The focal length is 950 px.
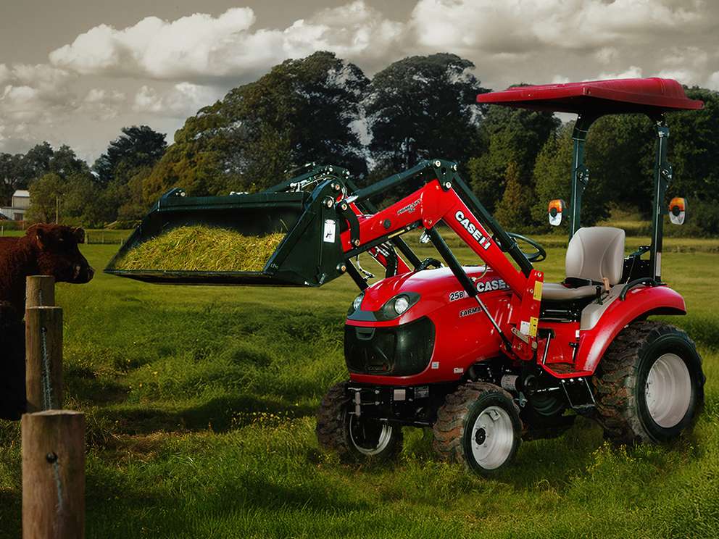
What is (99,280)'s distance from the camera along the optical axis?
15.9 m

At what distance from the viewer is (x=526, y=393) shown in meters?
6.79

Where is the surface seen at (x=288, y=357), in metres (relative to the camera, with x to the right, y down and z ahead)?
(-0.85, 1.05, 11.40)

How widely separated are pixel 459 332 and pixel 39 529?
4.03m

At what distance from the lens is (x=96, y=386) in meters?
10.4

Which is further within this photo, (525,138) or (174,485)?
(525,138)

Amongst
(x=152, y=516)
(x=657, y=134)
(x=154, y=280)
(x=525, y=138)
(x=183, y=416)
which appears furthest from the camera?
(x=525, y=138)

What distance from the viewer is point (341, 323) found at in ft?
43.5

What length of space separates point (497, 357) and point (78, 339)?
24.0 feet

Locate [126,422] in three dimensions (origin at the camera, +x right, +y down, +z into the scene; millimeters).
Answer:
(-2159, 1420, 8820)

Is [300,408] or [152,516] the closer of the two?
[152,516]

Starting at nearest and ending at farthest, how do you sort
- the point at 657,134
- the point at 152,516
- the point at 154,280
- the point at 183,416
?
the point at 152,516
the point at 154,280
the point at 657,134
the point at 183,416

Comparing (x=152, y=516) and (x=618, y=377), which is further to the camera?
(x=618, y=377)

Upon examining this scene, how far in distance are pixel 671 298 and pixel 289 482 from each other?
3.45 meters

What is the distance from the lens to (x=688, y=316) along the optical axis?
15.0 metres

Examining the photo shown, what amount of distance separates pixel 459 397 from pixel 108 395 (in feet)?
17.0

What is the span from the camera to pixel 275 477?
19.5ft

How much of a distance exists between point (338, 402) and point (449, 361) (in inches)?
33.2

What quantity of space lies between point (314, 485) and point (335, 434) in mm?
817

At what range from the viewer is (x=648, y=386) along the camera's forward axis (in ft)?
24.0

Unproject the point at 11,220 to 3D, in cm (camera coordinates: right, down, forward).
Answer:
(-664, -94, 1820)

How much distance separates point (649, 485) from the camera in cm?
616

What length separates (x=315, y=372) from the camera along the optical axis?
10.5 m
